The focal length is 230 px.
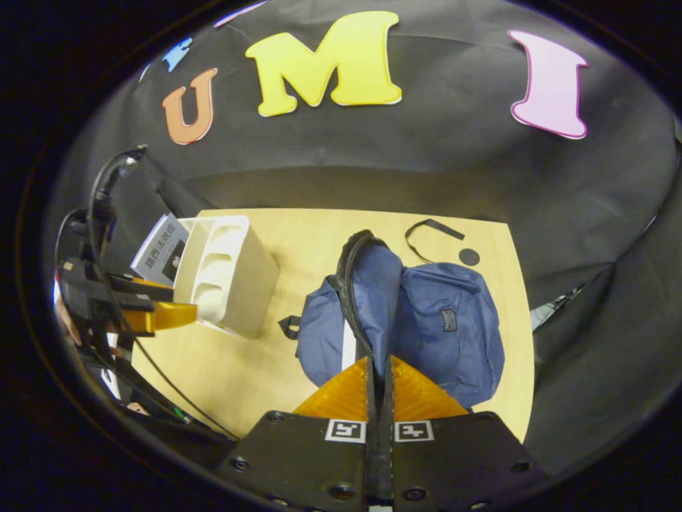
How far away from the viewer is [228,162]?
60.3 cm

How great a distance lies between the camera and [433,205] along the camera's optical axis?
577 mm

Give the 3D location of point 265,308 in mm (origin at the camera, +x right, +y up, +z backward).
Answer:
(-183, -137, -512)

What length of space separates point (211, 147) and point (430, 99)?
0.64m

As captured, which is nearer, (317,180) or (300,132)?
(300,132)

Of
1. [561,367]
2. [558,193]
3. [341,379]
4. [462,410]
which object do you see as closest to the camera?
[462,410]

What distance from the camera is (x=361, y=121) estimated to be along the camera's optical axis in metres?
0.42

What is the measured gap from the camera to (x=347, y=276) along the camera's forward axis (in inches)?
6.35

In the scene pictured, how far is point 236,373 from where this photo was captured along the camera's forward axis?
16.83 inches

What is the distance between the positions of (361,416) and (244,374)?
18.90 inches

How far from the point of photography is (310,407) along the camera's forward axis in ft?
0.26

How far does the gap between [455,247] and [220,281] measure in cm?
54.9

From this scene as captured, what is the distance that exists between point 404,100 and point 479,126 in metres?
0.16

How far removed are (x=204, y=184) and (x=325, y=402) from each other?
89.6cm

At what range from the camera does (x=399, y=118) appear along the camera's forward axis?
382mm

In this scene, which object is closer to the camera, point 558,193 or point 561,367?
point 558,193

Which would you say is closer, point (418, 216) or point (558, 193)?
point (558, 193)

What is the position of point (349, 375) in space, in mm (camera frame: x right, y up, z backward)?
(2, -75, -113)

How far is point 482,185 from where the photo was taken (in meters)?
0.45

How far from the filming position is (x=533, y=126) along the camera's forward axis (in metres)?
0.24

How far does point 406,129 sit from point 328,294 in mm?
423

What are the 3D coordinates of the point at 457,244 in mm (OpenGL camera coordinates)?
(302, 37, -541)

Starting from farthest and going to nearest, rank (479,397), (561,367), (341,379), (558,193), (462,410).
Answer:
(561,367) > (558,193) > (479,397) > (341,379) > (462,410)
